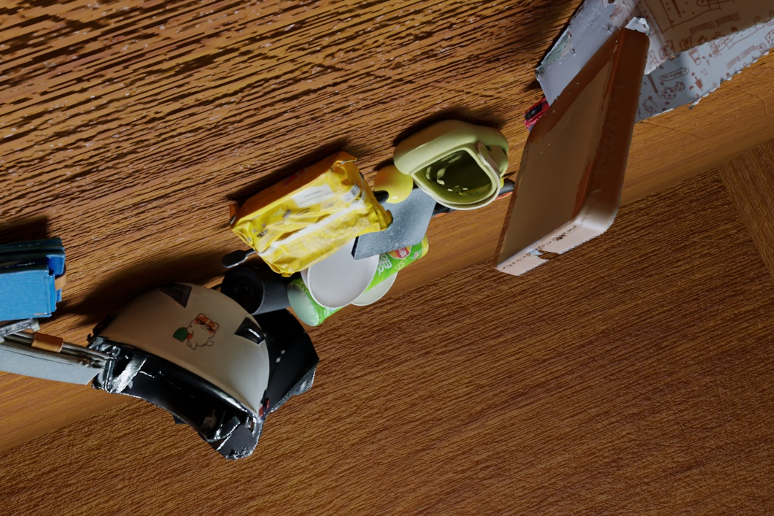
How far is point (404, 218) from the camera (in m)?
0.835
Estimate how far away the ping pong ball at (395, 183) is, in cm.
69.0
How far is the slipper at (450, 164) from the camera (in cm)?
67.3
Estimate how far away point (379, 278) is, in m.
0.927
